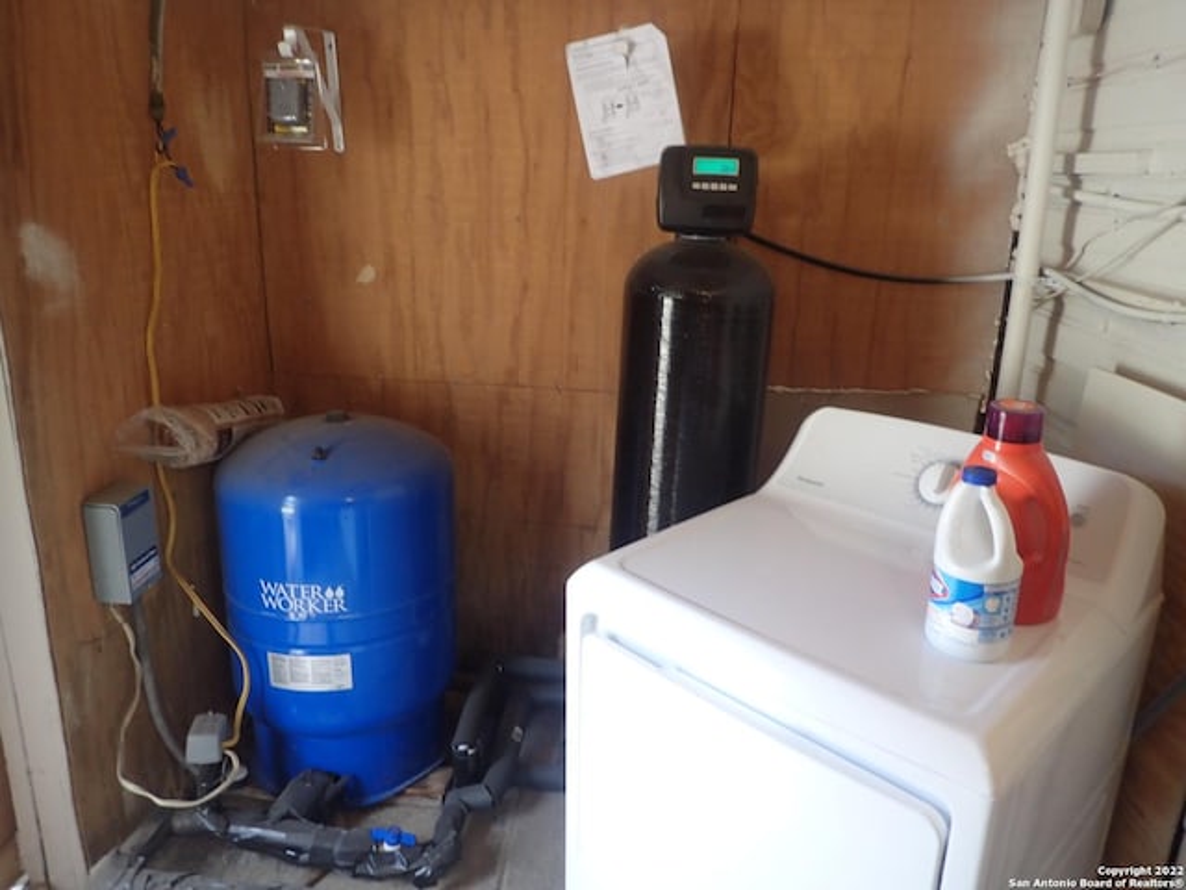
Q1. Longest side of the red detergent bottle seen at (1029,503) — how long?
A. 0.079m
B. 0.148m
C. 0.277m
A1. C. 0.277m

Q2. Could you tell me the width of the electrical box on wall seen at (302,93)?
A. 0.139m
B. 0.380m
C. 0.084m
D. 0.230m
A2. A. 0.139m

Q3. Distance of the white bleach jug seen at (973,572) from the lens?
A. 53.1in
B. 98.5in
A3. A. 53.1in

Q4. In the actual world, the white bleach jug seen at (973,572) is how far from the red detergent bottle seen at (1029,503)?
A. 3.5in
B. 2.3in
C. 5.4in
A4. C. 5.4in

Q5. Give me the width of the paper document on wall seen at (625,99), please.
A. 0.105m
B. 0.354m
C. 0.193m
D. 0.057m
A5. C. 0.193m

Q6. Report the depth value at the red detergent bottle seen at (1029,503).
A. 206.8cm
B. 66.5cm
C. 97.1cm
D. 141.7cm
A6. D. 141.7cm

